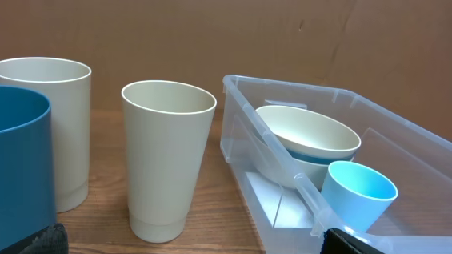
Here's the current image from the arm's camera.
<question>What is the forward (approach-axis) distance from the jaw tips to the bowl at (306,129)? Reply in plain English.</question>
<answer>The along-axis distance from the fingertips to the bowl at (306,129) works out to 381 mm.</answer>
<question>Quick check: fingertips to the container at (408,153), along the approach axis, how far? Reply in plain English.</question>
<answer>In the pointing direction, the distance still to close between the jaws and the container at (408,153) is 274 mm.</answer>
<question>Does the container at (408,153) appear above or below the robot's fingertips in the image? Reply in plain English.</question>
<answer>The container at (408,153) appears above the robot's fingertips in the image.</answer>
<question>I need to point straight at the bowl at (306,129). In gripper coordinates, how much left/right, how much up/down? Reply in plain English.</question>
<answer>Aligning the claw with the bowl at (306,129) in the tool frame takes 206 mm right and 116 mm down.</answer>
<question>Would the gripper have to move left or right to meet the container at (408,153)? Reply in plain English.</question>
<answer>To reach the container at (408,153), the hand has to go right.</answer>
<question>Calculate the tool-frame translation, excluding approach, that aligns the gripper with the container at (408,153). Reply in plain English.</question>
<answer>To center the container at (408,153) on the tool axis, the gripper moves 320 mm right and 110 mm down.</answer>
